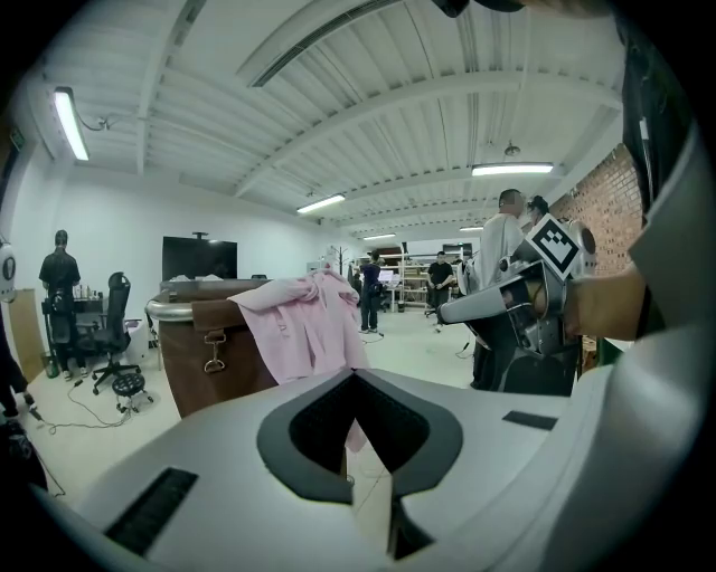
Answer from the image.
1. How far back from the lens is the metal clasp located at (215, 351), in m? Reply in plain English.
0.19 m or so.
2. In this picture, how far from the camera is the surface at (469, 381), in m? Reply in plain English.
1.46 m.
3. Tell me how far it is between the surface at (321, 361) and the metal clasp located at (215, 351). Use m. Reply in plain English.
About 0.16 m.
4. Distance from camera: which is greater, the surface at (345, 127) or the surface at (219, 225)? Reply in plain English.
Probably the surface at (219, 225).
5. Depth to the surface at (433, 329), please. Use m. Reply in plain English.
Estimated at 3.29 m.
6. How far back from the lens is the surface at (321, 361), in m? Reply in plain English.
The depth is 0.25 m.
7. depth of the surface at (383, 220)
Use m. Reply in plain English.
About 4.81 m from the camera.
